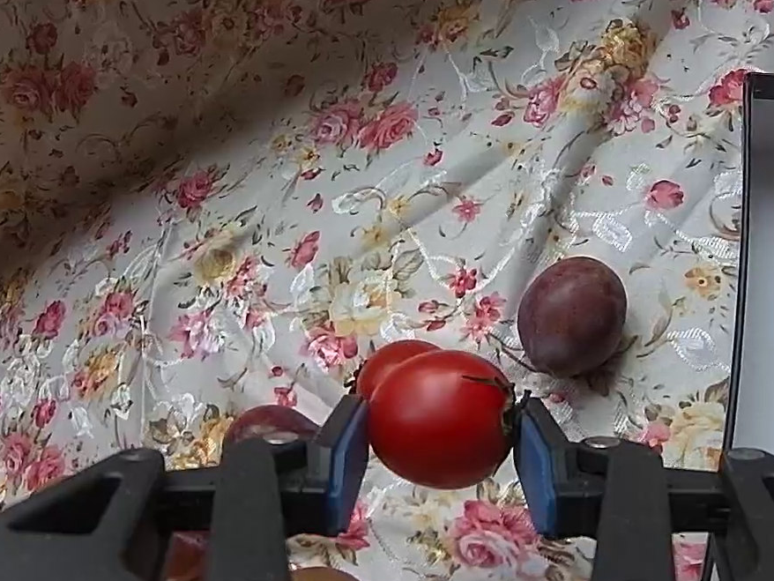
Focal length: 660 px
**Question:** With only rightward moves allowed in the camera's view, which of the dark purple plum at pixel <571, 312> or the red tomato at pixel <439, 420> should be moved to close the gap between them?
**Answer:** the red tomato

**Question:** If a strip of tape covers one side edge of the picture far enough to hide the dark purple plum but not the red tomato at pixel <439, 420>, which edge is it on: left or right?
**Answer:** right

